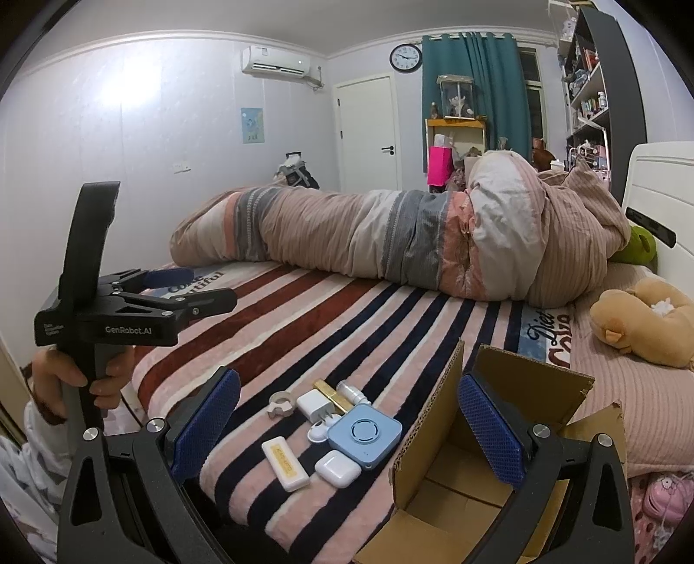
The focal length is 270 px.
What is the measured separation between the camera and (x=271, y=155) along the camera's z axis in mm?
2591

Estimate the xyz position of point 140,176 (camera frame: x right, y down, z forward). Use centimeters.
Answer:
(-171.6, -99.8, 157.5)

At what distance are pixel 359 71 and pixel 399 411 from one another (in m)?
3.81

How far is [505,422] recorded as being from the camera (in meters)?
0.08

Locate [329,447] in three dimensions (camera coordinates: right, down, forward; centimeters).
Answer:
(-2.3, 21.0, 32.7)

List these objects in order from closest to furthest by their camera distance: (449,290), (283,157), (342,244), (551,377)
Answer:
(551,377), (449,290), (342,244), (283,157)

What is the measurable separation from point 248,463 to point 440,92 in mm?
3222

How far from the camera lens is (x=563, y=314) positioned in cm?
52.7

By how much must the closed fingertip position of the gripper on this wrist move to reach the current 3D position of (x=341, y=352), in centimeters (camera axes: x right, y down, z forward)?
(-1.0, 7.3, 38.4)

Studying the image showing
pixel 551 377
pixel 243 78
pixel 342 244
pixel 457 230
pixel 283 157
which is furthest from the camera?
pixel 283 157

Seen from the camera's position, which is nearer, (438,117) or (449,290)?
(449,290)

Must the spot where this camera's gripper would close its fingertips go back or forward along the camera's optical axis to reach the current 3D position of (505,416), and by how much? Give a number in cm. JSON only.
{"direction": "back", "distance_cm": 4.9}

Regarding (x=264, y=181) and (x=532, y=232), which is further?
(x=264, y=181)

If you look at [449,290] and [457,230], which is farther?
[449,290]

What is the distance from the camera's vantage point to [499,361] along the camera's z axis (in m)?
0.22

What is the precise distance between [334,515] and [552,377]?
0.28 metres

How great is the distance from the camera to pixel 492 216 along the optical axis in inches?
20.06

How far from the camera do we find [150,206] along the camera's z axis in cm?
173.5

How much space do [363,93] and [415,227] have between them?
321.3cm

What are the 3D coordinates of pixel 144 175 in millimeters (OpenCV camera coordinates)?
(-1692, -1009, 1595)

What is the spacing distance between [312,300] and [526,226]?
1.816 feet

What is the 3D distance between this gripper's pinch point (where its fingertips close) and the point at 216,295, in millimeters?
115

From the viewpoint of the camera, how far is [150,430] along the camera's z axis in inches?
2.58

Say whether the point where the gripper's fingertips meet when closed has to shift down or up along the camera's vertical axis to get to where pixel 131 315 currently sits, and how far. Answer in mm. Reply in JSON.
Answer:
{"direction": "up", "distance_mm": 24}

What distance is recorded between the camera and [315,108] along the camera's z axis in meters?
2.83

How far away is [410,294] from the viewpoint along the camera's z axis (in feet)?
2.29

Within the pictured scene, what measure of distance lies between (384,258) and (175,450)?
2.180ft
